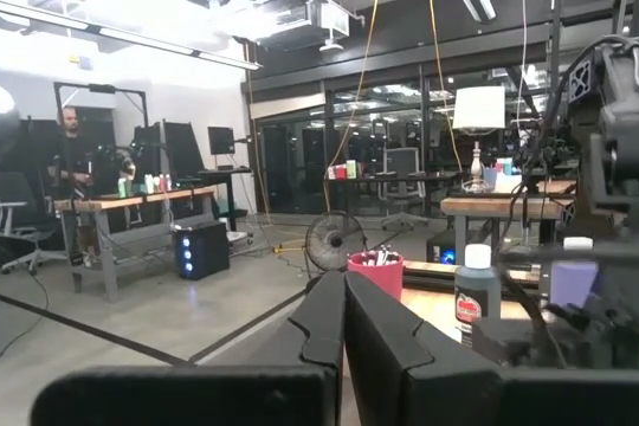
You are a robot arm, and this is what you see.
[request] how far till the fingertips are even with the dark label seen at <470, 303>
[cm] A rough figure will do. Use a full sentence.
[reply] Measured along the approach axis, the fingertips are short of the dark label seen at <470, 303> by 27 centimetres.
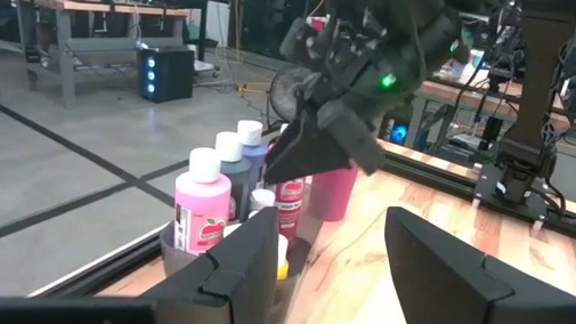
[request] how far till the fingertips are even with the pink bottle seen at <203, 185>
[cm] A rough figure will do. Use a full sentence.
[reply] Measured along the approach axis, the fingertips are short of the pink bottle seen at <203, 185> by 20 centimetres.
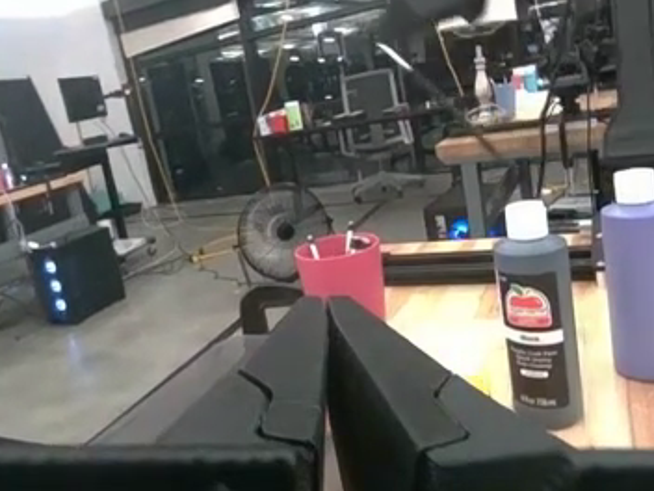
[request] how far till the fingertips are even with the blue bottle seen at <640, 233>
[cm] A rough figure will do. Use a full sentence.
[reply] Measured along the approach axis, the fingertips are short of the blue bottle seen at <640, 233> by 31 centimetres.
